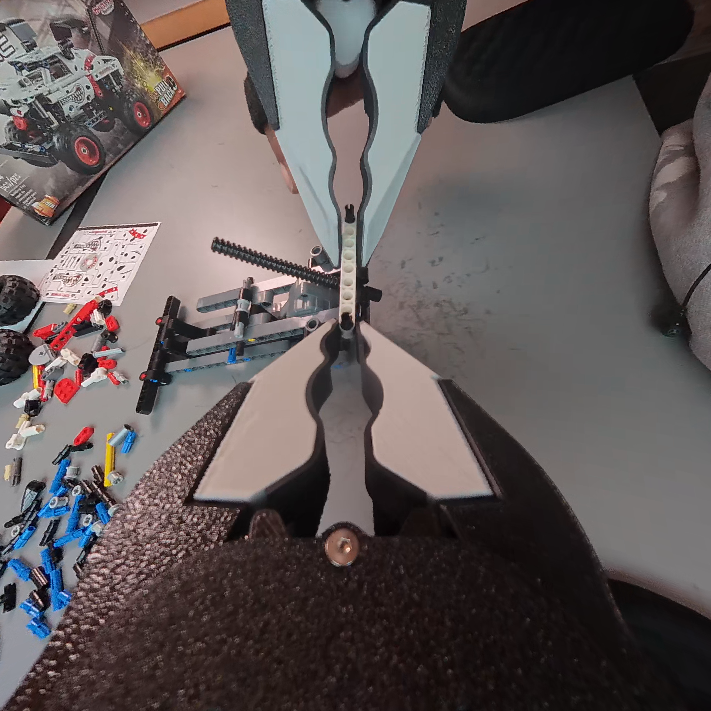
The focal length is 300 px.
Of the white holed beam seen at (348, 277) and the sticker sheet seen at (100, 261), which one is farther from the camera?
The sticker sheet.
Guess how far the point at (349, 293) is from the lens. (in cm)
Around 15cm.
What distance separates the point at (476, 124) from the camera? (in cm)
Around 26cm.
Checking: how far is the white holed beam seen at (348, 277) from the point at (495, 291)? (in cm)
Around 11cm.
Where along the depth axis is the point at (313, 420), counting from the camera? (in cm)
Around 8cm.
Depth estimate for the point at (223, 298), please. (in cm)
Around 20cm.
